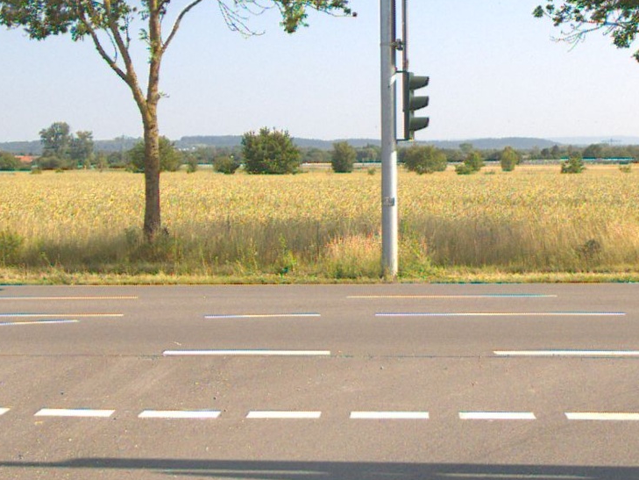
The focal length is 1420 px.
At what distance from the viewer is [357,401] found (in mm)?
9860

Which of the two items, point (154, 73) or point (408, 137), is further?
point (154, 73)

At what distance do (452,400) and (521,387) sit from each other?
85cm

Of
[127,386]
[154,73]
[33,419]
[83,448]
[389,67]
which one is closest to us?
[83,448]

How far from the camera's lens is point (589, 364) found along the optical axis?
11861mm

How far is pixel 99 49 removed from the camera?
33820mm

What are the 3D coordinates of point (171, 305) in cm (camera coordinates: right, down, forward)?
(-190, 80, 1834)

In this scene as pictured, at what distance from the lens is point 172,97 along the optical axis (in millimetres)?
33584

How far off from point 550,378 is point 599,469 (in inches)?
144

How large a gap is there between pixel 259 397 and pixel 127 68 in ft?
77.8

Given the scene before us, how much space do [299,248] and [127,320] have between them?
18.1m

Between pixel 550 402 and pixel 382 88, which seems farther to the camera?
pixel 382 88

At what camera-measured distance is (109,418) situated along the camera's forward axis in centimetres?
915

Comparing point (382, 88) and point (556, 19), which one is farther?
point (556, 19)

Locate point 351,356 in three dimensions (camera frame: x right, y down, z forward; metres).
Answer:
(0.29, 0.98, 12.56)

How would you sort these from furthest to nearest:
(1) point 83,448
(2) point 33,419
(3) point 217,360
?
(3) point 217,360 > (2) point 33,419 > (1) point 83,448

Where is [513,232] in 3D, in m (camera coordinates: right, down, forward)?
(4.89, -0.19, 35.51)

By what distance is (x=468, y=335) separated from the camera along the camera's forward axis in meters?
14.5

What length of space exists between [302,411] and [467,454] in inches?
69.3

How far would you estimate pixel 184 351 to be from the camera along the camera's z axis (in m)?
13.0

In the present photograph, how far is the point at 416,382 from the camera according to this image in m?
10.8

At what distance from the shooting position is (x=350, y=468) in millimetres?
7613

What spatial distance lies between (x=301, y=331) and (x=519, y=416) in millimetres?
5770
